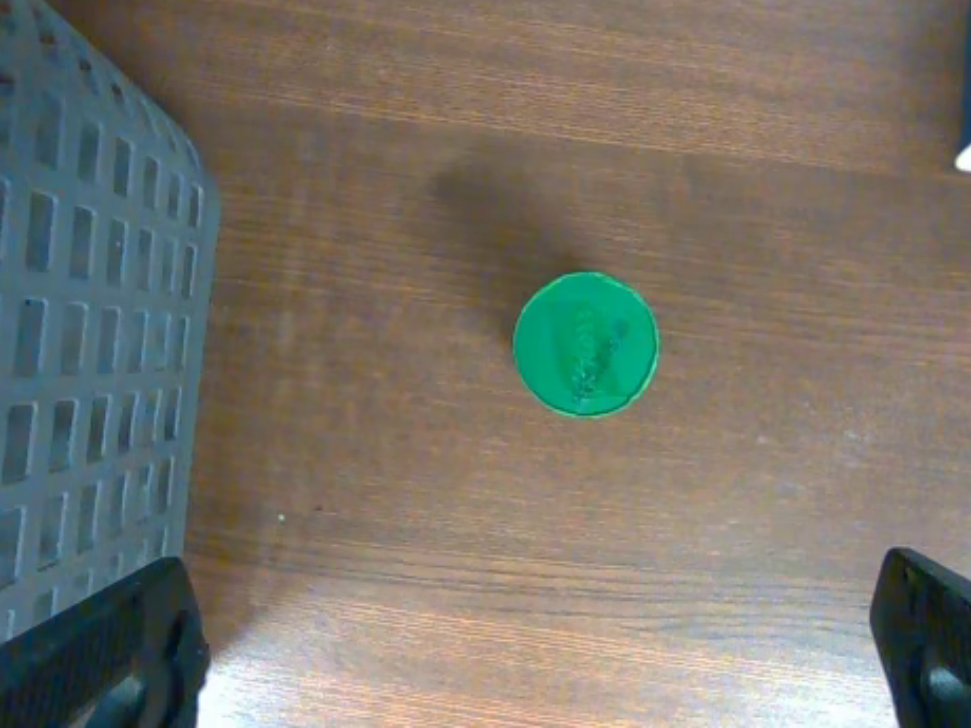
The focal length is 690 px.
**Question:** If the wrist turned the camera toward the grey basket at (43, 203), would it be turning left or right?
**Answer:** Left

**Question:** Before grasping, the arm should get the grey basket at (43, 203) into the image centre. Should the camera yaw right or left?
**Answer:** Left

